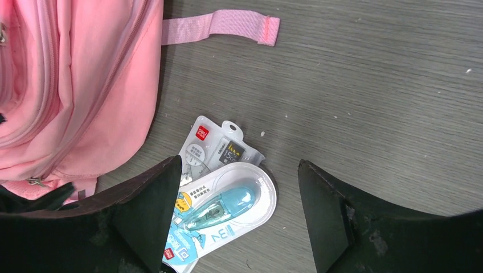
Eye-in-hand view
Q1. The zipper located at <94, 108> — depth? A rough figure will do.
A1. Maybe 24 cm.

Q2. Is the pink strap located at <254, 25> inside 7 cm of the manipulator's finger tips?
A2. No.

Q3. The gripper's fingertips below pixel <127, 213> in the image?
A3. No.

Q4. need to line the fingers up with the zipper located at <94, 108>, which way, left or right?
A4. Confirmed: left.

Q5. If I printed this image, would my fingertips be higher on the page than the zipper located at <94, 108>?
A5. No.

